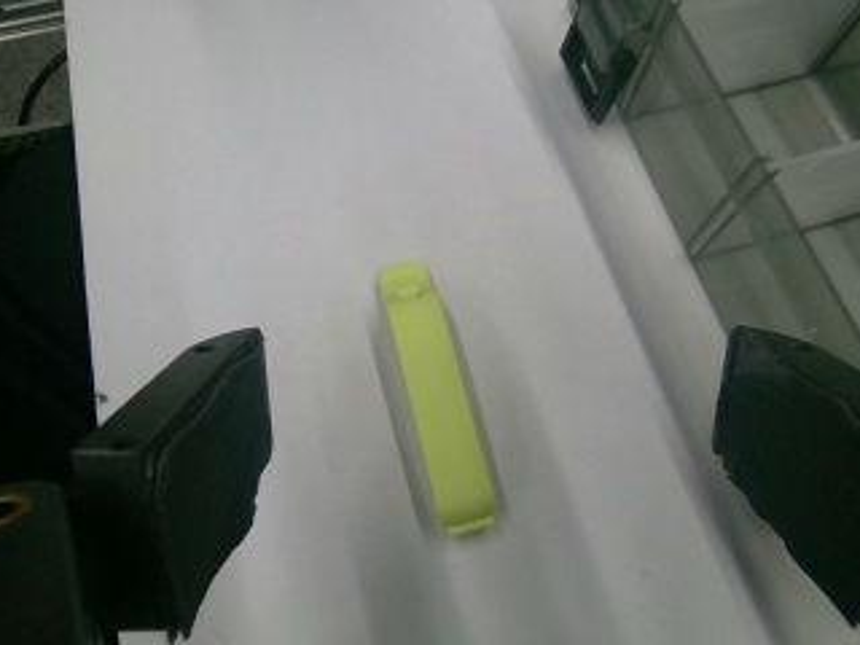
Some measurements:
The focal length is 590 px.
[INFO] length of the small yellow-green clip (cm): 7
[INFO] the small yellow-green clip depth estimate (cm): 13
